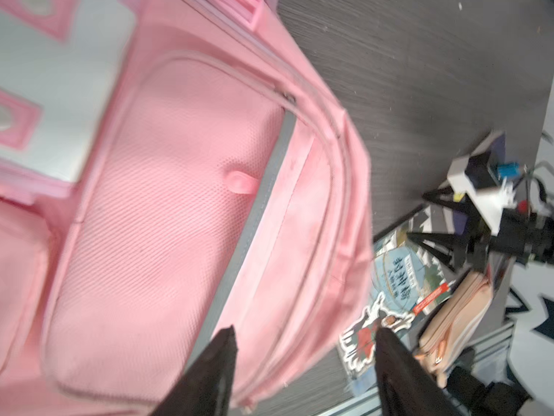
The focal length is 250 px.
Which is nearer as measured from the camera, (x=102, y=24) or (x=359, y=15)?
(x=102, y=24)

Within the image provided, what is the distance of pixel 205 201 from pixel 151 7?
0.14 meters

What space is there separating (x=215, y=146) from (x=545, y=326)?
2.912 feet

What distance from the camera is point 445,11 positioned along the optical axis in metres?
0.34

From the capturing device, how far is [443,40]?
1.152ft

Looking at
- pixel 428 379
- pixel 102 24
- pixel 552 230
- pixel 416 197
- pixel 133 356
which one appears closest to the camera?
pixel 428 379

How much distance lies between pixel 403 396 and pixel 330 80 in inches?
11.32

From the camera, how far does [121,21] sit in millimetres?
181

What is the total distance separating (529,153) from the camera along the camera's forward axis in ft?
1.73

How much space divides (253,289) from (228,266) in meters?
0.04

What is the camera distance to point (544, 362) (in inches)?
22.69

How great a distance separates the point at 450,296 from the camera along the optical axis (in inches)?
18.49

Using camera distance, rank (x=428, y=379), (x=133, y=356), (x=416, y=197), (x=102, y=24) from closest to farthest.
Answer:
(x=428, y=379), (x=102, y=24), (x=133, y=356), (x=416, y=197)

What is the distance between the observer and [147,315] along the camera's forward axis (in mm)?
203

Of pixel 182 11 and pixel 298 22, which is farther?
pixel 298 22

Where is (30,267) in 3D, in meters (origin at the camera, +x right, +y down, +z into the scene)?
(-0.157, 0.036, 0.175)

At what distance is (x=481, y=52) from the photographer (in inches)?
15.48

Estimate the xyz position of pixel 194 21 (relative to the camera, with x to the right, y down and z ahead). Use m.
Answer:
(-0.062, -0.133, 0.194)

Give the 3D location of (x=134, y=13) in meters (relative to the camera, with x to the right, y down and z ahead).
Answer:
(-0.100, -0.129, 0.183)

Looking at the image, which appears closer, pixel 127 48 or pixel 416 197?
pixel 127 48

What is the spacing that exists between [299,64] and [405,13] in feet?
0.63

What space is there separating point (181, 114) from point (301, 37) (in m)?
0.16

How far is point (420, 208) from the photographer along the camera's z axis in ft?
1.28
